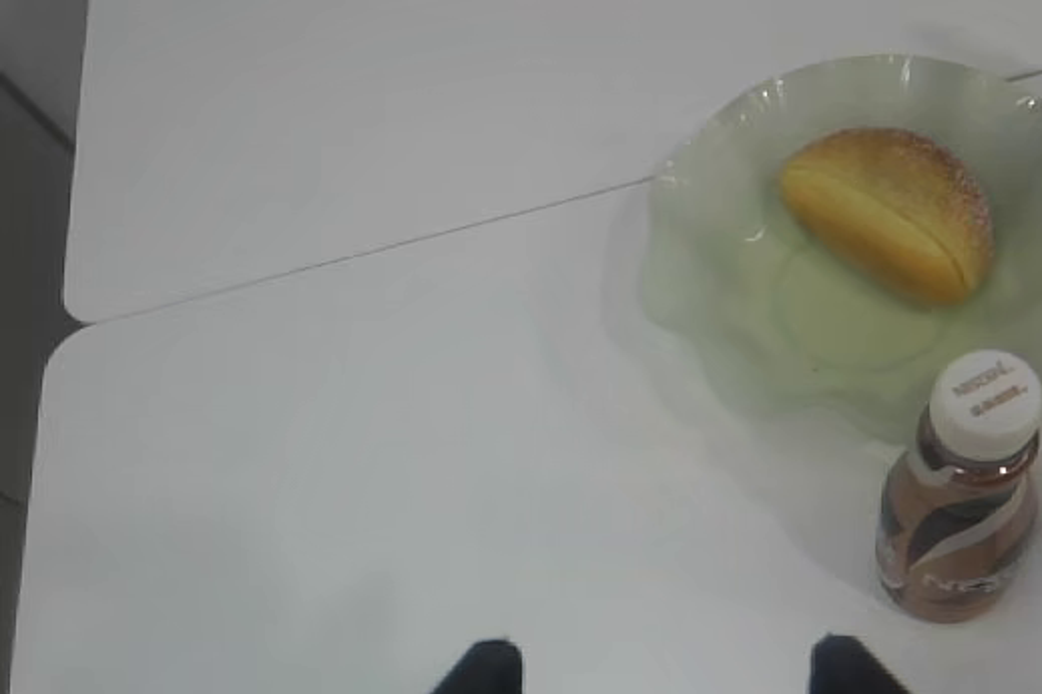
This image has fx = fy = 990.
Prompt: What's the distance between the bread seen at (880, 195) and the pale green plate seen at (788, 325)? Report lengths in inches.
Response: approximately 3.1 inches

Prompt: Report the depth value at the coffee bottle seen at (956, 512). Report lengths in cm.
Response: approximately 33.8 centimeters

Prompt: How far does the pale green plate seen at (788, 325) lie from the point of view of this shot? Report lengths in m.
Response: approximately 0.510 meters

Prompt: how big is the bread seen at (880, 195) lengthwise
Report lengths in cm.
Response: approximately 10.9 centimeters

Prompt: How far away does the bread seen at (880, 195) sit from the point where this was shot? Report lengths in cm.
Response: approximately 46.8 centimeters

